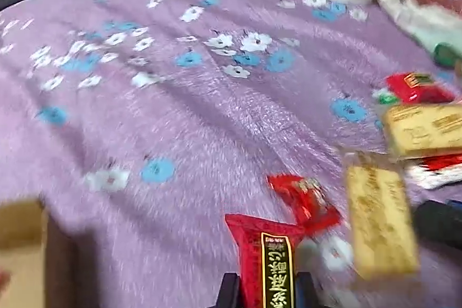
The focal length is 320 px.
Which one is physically more compact, the yellow biscuit packet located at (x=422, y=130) or the red snack bar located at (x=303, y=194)? the red snack bar
Left or right: in which direction does the red snack bar need to move to be horizontally centred, with the camera kept still? left
quick one: does the yellow biscuit packet move right or left to get to the red snack bar? left
in this photo, which way does the red snack bar have to slide to end up at the soft purple flowered cloth located at (x=145, y=109): right or left? left
